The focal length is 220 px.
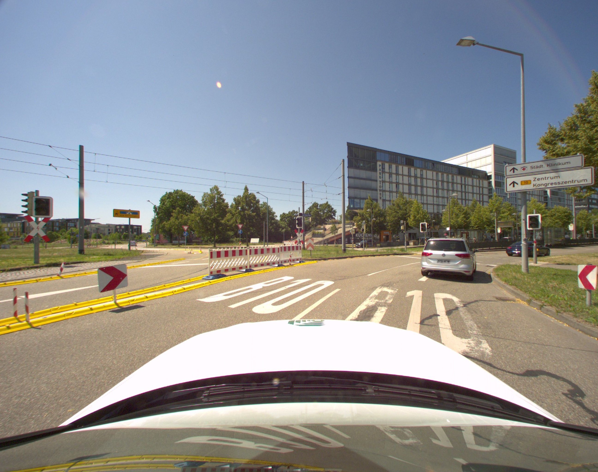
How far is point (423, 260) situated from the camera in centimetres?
845

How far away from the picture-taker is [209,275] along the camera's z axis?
846 centimetres

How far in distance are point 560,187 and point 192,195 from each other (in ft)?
253

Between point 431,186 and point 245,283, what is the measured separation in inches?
3331

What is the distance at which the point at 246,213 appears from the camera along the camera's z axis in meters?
45.9

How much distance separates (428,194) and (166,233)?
83588mm

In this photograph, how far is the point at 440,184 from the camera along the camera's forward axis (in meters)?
78.3

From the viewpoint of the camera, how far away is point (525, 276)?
26.6 feet

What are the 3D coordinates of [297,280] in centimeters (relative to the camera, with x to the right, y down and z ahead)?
(-21, 161, 799)

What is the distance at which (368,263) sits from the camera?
13.6 m

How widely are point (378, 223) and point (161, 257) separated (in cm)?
4408

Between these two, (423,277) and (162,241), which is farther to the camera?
(162,241)

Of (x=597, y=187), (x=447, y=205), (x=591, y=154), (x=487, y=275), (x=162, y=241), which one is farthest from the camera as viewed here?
(x=447, y=205)

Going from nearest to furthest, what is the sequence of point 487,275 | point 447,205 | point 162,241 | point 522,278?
point 522,278, point 487,275, point 162,241, point 447,205

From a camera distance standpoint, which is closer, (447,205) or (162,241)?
(162,241)

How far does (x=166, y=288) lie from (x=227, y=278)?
6.42 ft

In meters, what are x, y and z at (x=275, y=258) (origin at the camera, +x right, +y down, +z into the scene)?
(-2.00, 1.69, 16.00)

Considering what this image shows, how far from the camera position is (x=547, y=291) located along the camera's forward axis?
19.0 feet

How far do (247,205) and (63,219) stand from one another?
33.1m

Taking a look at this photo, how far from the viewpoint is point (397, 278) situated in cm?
872

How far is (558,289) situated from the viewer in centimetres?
607

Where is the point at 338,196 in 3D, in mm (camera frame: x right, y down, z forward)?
(3578, -3794, 22523)

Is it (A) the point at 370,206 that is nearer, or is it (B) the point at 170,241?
(A) the point at 370,206
